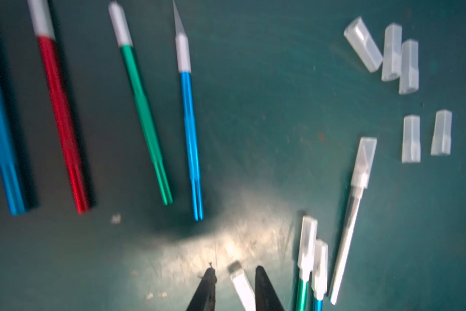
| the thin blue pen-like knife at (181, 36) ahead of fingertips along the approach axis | 7.3 cm |
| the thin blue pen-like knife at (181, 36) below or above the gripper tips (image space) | Above |
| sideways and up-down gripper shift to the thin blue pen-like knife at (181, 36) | Left 3.5 cm and up 10.7 cm |
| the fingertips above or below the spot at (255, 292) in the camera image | Above |
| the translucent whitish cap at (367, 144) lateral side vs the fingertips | Right |
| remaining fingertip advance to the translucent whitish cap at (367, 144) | 8.0 cm |
